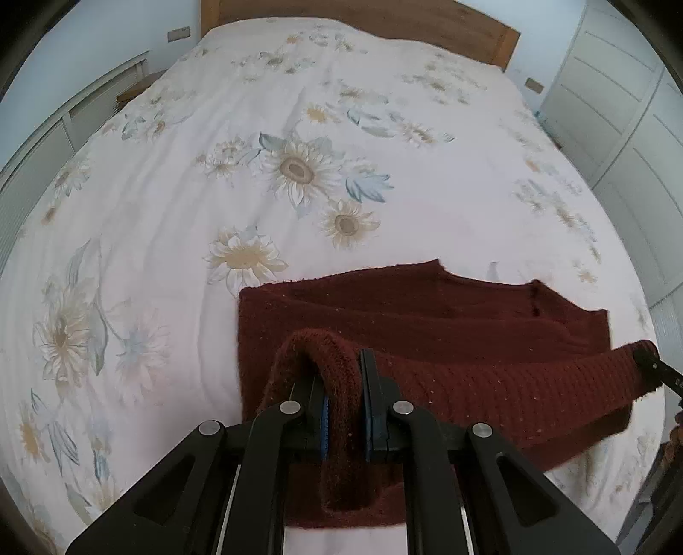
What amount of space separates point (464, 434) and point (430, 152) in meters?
0.469

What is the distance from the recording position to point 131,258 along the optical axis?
22.7 cm

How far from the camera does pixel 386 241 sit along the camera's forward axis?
288 mm

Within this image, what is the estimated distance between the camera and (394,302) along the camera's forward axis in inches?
9.46

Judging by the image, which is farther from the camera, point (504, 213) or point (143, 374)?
point (504, 213)

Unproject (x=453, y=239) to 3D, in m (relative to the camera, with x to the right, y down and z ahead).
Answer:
(0.140, -0.062, 0.308)

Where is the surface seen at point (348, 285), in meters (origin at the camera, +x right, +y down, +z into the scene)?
(0.005, -0.002, 0.238)

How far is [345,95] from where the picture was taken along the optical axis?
1.631 ft

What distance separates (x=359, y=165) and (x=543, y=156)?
0.720m

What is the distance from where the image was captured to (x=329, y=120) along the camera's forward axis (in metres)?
0.418

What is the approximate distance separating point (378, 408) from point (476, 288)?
24.1 cm

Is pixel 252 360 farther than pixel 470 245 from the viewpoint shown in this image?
No

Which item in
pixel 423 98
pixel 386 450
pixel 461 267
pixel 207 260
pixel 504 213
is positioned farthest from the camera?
pixel 423 98

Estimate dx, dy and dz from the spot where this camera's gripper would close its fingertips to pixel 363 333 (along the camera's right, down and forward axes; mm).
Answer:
(16, 2, 77)

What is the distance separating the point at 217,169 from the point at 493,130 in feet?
2.366

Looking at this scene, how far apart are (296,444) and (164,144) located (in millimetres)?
508

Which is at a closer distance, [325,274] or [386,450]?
[386,450]

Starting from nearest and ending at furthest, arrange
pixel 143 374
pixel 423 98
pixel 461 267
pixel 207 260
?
pixel 143 374 < pixel 207 260 < pixel 461 267 < pixel 423 98

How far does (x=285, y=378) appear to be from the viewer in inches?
4.34

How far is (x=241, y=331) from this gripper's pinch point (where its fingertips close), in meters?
0.102

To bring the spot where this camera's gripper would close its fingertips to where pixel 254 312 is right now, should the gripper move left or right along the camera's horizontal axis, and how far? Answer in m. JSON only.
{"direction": "left", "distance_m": 0.071}

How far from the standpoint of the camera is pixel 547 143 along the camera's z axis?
0.692 metres

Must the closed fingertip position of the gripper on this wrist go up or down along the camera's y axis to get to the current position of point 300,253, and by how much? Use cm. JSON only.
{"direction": "up", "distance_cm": 7.0}

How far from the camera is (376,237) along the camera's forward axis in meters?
0.288

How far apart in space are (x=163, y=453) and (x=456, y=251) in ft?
1.243

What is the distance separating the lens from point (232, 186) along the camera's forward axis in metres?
0.298

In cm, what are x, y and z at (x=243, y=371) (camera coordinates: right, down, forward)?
(-7.5, 6.2, 18.0)
